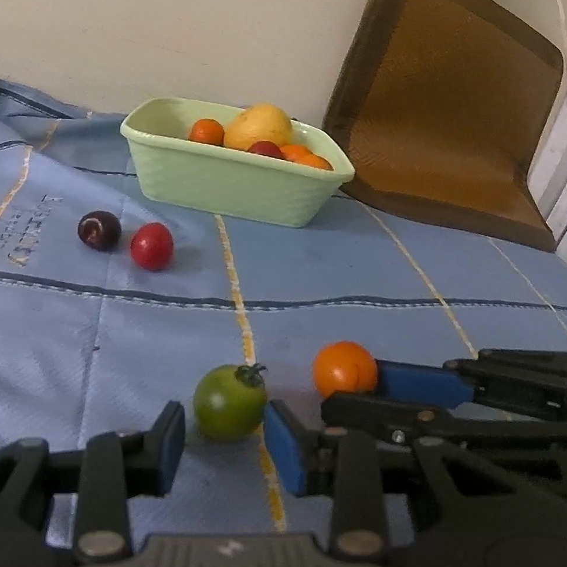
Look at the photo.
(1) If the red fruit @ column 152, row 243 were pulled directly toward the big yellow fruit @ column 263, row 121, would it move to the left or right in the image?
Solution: right
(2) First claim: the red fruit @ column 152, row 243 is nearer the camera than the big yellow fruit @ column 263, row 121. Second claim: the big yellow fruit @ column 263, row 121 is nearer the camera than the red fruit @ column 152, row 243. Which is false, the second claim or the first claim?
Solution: the second claim
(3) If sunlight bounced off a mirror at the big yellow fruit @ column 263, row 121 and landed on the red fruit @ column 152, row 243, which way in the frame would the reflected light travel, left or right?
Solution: left
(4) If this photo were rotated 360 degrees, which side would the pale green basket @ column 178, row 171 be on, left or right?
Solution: left
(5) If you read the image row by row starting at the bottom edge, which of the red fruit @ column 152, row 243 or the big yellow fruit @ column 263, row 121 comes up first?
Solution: the red fruit
